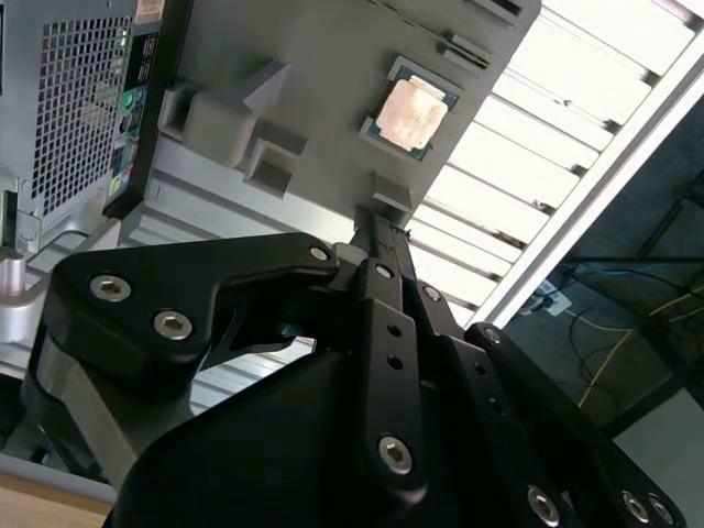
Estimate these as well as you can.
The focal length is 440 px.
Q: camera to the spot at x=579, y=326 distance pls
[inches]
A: Its depth is about 57.0 inches.
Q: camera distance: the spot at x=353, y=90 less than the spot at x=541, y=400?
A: No.
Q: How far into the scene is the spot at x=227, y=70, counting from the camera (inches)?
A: Maybe 12.7 inches.
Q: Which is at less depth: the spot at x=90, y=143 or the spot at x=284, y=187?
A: The spot at x=90, y=143 is in front.
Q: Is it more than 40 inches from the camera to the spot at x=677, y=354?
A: Yes.
